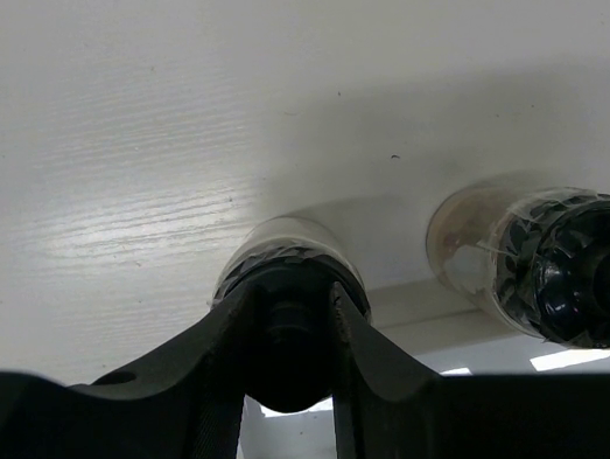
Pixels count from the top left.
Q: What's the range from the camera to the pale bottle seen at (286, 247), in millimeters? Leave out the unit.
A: 167
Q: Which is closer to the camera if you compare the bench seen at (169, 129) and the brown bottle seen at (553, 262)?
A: brown bottle
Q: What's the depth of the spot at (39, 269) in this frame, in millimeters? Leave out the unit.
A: 260
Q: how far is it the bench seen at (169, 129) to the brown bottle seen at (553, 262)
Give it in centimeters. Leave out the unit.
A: 20.0
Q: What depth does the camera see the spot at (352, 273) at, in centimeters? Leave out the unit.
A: 17.1
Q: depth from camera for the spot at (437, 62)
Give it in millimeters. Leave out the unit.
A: 256
